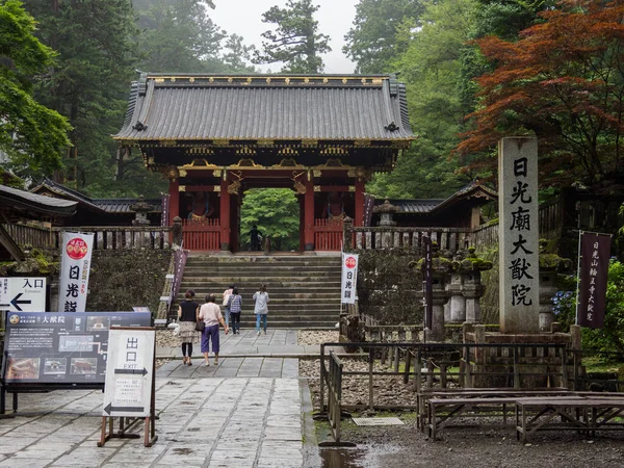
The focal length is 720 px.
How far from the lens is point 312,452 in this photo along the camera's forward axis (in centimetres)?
685

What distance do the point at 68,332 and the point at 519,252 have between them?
242 inches

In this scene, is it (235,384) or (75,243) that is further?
(75,243)

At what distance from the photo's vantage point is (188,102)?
30.9 metres

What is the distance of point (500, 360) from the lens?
9898 mm

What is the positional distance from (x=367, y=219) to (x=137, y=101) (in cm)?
1098

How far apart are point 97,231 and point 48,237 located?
60.8 inches

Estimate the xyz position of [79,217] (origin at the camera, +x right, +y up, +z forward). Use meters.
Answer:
(-9.74, 0.68, 30.02)

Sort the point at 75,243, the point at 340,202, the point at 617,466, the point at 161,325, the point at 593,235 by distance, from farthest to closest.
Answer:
the point at 340,202 > the point at 161,325 > the point at 75,243 > the point at 593,235 > the point at 617,466

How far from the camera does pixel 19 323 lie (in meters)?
8.76

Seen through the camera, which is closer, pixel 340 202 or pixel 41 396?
pixel 41 396

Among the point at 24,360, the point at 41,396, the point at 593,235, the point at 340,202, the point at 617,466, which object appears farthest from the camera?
the point at 340,202

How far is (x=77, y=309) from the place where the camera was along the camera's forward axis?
16.5 metres

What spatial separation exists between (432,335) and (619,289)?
11.7 feet

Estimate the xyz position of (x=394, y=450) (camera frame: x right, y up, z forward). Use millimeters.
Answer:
(811, -2128, 7031)

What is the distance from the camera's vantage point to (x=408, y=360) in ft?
35.3

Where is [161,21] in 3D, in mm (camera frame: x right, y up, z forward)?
(-12427, 17587, 59250)

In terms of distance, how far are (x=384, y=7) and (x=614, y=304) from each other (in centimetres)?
4833

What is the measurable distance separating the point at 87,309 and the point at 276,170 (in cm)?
954

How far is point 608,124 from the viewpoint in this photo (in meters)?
16.5

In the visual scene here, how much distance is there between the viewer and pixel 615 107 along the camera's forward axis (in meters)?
16.2

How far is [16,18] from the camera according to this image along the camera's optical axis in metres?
16.5

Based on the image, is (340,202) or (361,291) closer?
(361,291)
